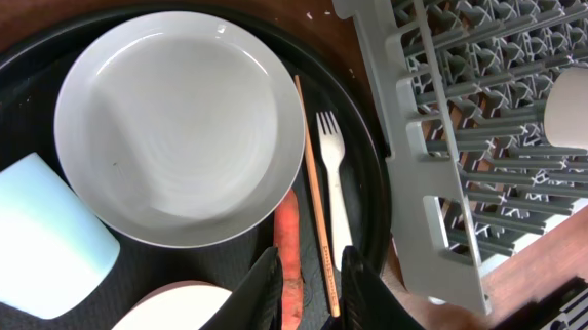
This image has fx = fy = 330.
Input: If I poke the light blue cup on its left side, will it slide toward the centre of the photo?
Output: yes
Input: If the light blue cup were slid sideways to the nearer side edge of the photo, which edge would it reach, right or left?
Output: left
